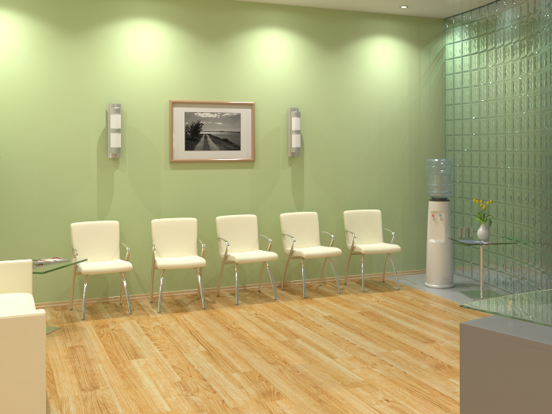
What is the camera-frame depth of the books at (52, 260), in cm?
641.9
